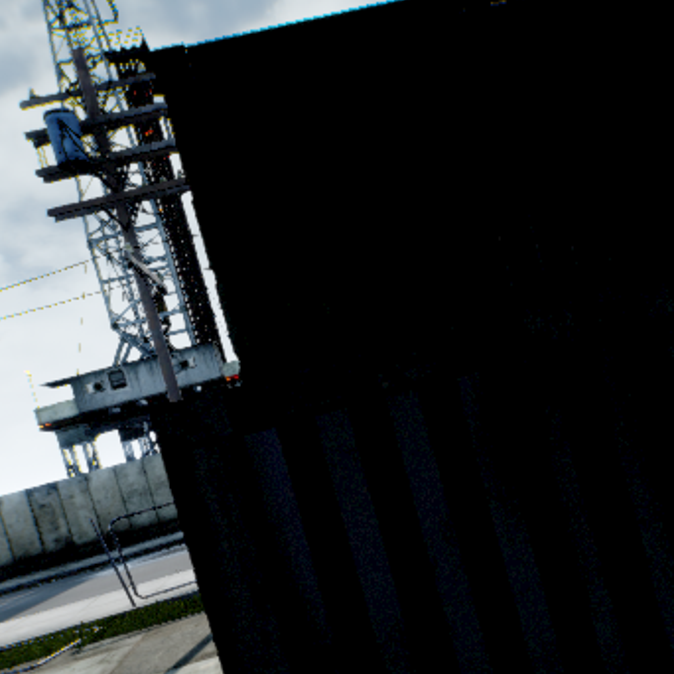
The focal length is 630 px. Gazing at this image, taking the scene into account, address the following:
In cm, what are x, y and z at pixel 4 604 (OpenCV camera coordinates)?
(-1095, 904, 2078)

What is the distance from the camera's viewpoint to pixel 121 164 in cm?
1168

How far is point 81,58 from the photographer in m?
11.7

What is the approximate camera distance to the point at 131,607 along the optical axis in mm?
13487

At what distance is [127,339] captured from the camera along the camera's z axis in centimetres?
3517

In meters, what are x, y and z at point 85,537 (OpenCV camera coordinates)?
(-10.49, 8.66, 26.58)

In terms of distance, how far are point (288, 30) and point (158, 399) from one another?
28.5 meters

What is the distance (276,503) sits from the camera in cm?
249

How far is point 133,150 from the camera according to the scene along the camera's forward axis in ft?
37.5

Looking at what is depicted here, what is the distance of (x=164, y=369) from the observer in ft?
36.0

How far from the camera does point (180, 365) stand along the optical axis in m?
30.8

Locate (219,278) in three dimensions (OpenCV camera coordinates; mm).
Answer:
(-911, -416, 5314)

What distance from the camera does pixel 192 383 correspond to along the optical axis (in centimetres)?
3108
